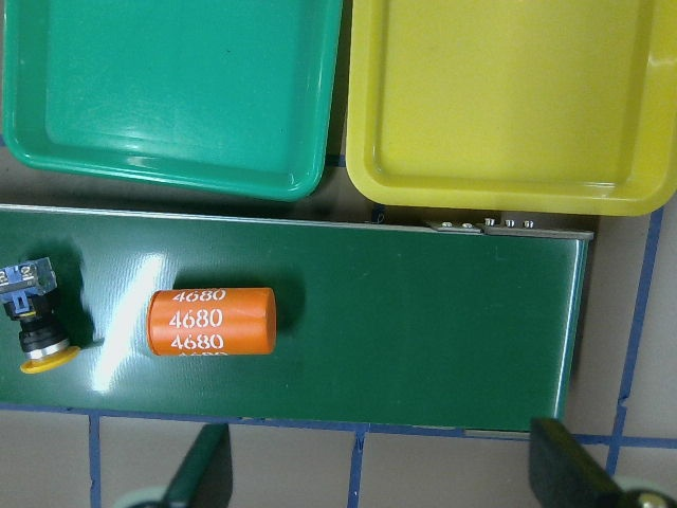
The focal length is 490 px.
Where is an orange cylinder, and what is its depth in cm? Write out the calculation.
Location: (219, 320)
Edge pixels: (147, 321), (275, 321)
Span in the image = 275 − 147 = 128 px
Real span ≈ 8.6 cm
Depth = focal length × real span ÷ span in the image = 490 × 8.6 ÷ 128 = 32.9 cm
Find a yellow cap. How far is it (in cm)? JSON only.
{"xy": [55, 360], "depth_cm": 35.1}
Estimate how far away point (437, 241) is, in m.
0.351
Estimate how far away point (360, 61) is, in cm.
36.9
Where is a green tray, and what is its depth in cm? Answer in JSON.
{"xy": [198, 94], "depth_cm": 39.7}
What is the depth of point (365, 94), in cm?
37.4
